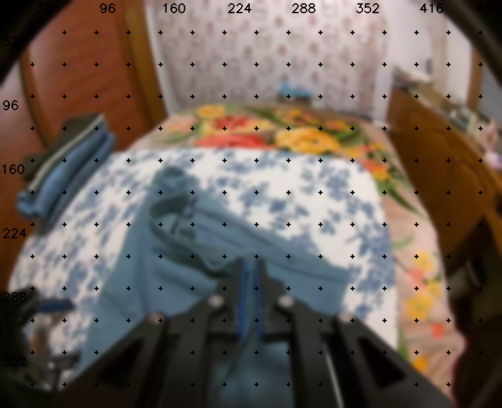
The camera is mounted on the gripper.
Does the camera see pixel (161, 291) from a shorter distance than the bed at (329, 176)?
Yes

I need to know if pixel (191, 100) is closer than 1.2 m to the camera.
No

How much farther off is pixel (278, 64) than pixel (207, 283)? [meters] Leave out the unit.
1.220

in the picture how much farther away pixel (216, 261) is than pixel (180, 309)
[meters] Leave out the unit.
0.021

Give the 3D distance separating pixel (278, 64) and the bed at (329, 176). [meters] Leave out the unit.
1.727

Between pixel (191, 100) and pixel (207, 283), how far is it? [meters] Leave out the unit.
2.152

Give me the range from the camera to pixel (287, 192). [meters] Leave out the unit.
0.220

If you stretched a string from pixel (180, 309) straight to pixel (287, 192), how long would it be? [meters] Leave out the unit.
0.164

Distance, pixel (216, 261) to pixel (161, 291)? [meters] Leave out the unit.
0.053

